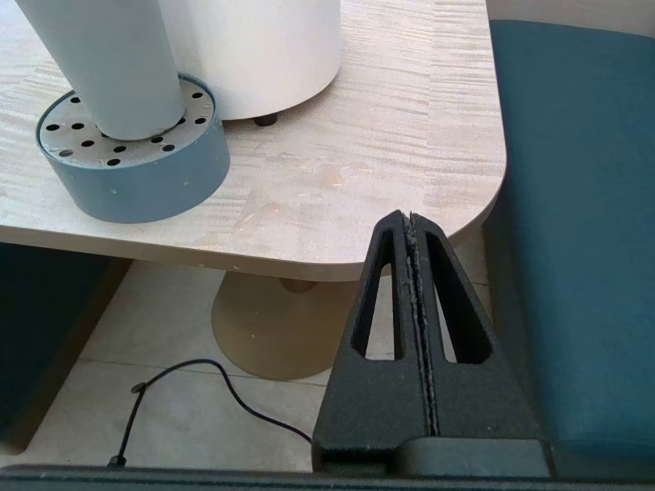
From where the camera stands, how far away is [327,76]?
39.2cm

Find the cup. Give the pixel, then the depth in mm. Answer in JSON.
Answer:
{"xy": [111, 67], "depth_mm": 265}

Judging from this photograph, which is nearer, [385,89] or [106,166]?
[106,166]

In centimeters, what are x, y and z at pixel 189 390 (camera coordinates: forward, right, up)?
(99.6, -29.8, -31.7)

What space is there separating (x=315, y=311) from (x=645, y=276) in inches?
27.63

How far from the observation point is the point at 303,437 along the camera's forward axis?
916 mm

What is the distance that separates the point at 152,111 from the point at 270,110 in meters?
0.103

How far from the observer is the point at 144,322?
1.113m

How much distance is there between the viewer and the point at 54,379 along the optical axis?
98.5 centimetres

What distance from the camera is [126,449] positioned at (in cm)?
92.7

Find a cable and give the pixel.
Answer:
(202, 362)

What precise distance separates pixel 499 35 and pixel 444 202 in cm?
101.7

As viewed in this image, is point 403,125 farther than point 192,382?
No

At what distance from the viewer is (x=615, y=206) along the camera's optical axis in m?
0.715

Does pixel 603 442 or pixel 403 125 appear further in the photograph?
pixel 603 442

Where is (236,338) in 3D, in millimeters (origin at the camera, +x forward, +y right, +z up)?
(1058, -208, -218)

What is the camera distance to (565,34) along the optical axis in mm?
1124

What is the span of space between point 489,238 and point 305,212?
71.1cm

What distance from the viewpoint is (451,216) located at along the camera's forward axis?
0.313 meters
